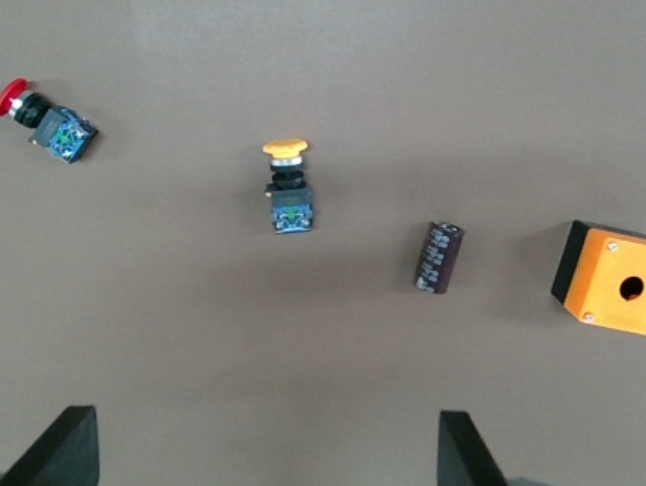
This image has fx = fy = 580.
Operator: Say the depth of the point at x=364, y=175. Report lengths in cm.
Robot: It's roughly 53.0 cm from the lens.
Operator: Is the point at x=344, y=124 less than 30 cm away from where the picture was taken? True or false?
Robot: False
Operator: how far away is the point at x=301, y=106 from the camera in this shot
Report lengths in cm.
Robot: 51.1 cm, roughly.
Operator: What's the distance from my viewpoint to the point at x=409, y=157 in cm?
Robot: 52.6 cm, roughly.
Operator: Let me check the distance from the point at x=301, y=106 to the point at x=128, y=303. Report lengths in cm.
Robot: Close to 25.1 cm.
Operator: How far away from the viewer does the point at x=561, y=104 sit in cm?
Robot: Depth: 51.5 cm.
